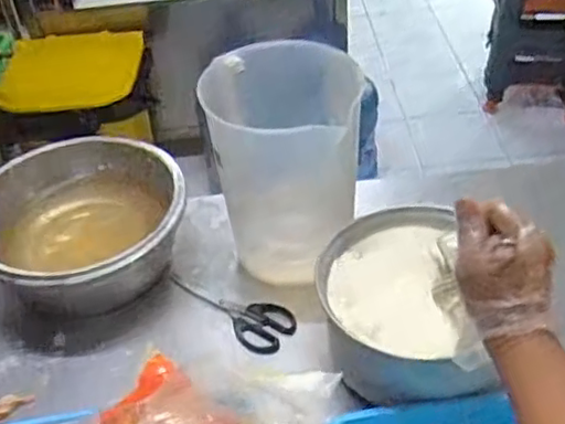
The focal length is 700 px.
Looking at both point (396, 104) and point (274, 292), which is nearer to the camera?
point (274, 292)

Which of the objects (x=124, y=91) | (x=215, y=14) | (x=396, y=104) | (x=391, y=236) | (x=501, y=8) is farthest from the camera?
(x=396, y=104)

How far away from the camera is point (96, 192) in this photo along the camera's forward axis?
102.0cm

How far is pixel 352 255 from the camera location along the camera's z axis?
32.41 inches

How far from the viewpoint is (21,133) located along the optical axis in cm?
199.0

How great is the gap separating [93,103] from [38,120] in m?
0.165

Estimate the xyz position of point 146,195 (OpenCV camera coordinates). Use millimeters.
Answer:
(-203, -24, 1045)

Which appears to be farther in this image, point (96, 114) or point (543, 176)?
point (96, 114)

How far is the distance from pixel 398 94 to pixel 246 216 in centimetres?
197.7

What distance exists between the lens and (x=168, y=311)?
924 millimetres

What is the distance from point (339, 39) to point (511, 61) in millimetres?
716

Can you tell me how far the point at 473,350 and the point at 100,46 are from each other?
162.5 centimetres

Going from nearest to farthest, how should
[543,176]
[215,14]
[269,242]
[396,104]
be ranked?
1. [269,242]
2. [543,176]
3. [215,14]
4. [396,104]

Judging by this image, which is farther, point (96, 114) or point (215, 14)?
point (215, 14)

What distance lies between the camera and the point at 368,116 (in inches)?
82.41

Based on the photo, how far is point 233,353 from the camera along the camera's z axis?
86.4cm

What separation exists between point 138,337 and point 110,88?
1239mm

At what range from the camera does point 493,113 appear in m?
2.569

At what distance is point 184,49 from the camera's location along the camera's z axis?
2294mm

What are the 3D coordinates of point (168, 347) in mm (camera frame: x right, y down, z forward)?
(-143, 169, 877)

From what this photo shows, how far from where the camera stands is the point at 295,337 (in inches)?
34.28

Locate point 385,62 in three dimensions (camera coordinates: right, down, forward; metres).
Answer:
(0.415, -0.601, 2.855)

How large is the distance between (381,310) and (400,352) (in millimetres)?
62
